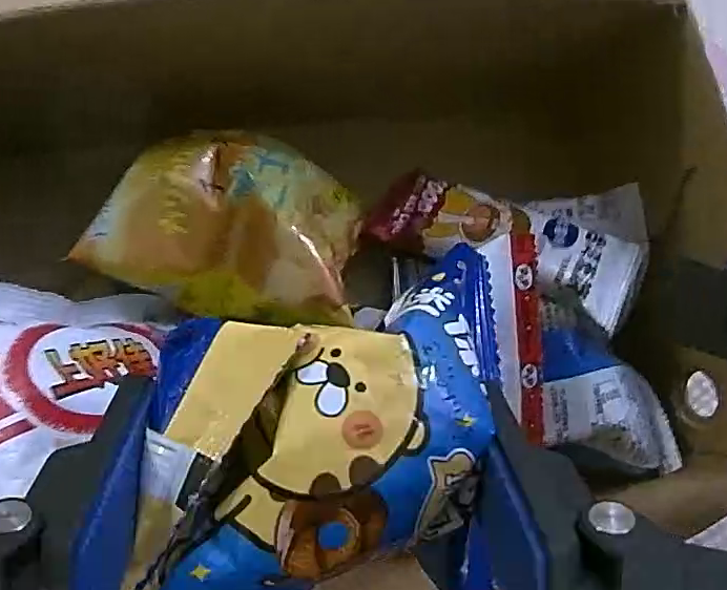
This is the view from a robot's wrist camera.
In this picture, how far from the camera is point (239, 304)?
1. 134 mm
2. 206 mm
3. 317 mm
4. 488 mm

2. 206 mm

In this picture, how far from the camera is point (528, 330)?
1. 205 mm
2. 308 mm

1. 205 mm

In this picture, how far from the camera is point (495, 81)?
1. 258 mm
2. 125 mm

1. 258 mm

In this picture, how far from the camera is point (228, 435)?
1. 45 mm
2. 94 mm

2. 94 mm

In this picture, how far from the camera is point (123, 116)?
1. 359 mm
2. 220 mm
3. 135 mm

2. 220 mm

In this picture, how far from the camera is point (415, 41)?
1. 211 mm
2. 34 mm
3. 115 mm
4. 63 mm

1. 211 mm

